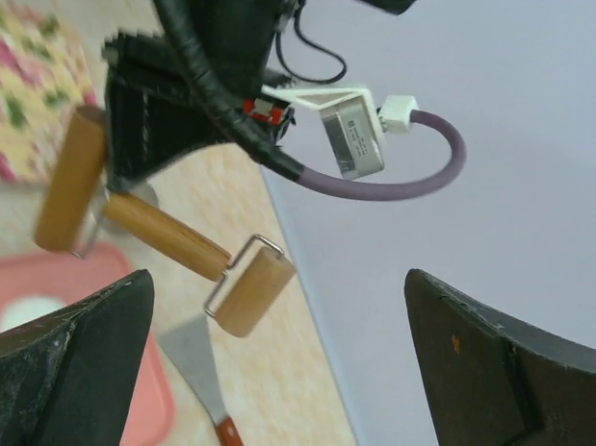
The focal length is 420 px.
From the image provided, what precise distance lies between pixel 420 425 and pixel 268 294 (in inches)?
20.75

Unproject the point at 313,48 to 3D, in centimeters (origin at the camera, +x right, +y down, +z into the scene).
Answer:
(2.6, -29.6, 70.4)

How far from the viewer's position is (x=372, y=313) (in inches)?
27.49

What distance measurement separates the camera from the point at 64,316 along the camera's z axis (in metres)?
0.093

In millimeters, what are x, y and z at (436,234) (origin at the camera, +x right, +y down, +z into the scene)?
(209, 17, 631)

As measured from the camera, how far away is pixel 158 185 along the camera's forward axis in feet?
1.805

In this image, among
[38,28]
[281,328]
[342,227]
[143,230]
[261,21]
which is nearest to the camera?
[261,21]

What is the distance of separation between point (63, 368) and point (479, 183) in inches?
23.67

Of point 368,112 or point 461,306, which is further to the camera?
point 368,112

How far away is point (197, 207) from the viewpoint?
595mm

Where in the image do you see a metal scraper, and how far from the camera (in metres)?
(194,359), 0.503 metres

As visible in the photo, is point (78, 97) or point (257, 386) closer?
point (78, 97)

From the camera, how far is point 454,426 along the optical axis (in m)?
0.104

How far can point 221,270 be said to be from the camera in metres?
0.276

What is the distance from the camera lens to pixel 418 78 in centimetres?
62.3

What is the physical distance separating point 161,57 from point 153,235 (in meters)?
0.112

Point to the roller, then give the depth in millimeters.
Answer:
(166, 235), 269 millimeters

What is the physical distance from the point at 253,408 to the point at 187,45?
0.513m

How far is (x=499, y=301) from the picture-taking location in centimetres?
59.8
